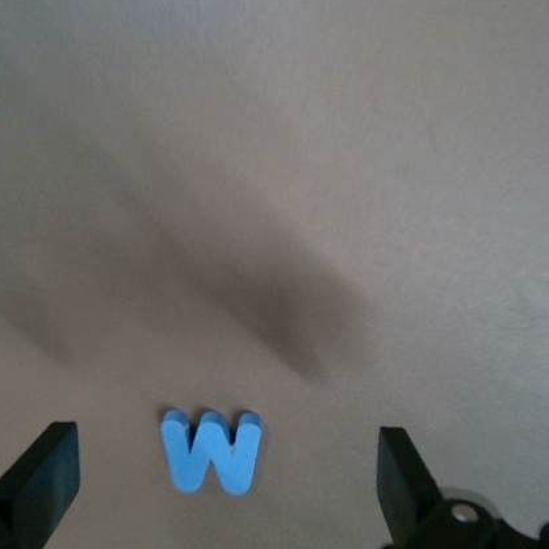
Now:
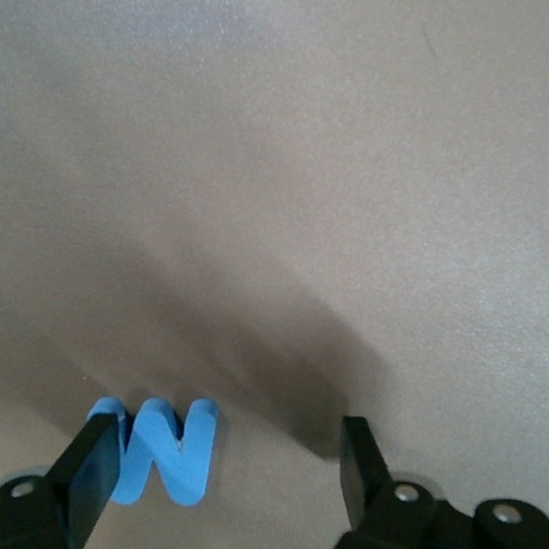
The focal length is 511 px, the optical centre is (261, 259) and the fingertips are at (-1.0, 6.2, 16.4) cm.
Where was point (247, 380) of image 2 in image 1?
[288, 392]
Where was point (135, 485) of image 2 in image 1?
[197, 477]
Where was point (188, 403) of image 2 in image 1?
[238, 416]
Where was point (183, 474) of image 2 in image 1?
[234, 470]
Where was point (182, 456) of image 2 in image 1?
[234, 457]
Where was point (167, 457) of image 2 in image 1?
[222, 457]
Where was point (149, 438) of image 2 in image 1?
[208, 442]
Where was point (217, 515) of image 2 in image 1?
[262, 502]
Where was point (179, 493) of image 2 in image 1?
[230, 485]
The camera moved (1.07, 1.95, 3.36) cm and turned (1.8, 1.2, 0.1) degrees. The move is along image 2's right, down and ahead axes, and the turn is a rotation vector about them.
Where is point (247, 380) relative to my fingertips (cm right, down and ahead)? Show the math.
In image 1: (288, 392)
Lens distortion: small
With the camera's turn undone = (288, 392) rotated by (-1.8, -1.2, -0.1) degrees = (278, 409)
Disparity in x = 278 - 247 = 31 px
Pixels from centre = 278 - 261 = 17 px
Depth = (focal length · move right - pixels from centre · move ahead) / disparity = (511 · 1.07 - 17 · 3.36) / 31 = (546.77 - 57.12) / 31 = 489.65 / 31 = 15.8 cm
Right of the camera = (x - centre x) · depth / focal length = (247 - 261) · 15.8 / 511 = -0.4 cm
Down from the camera = (y - centre y) · depth / focal length = (380 - 259) · 15.8 / 511 = 3.7 cm
From the fingertips = (right, down, depth) - fingertips = (-0.4, 3.7, 15.8) - (-1.0, 6.2, 16.4) = (0.6, -2.5, -0.6) cm
Would closing now pinch that exact spot? no
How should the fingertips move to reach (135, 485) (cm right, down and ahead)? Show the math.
In image 1: (197, 477)
Lens distortion: small
With the camera's turn undone = (197, 477) rotated by (-1.8, -1.2, -0.1) degrees = (186, 497)
Disparity in x = 186 - 135 = 51 px
Pixels from centre = 186 - 261 = -75 px
Depth = (focal length · move right - pixels from centre · move ahead) / disparity = (511 · 1.07 - (-75) · 3.36) / 51 = (546.77 - (-252)) / 51 = 798.77 / 51 = 15.7 cm
Right of the camera = (x - centre x) · depth / focal length = (135 - 261) · 15.7 / 511 = -3.9 cm
Down from the camera = (y - centre y) · depth / focal length = (485 - 259) · 15.7 / 511 = 6.9 cm
From the fingertips = (right, down, depth) - fingertips = (-3.9, 6.9, 15.7) - (-1.0, 6.2, 16.4) = (-2.9, 0.7, -0.7) cm
Would closing now pinch that exact spot? maybe
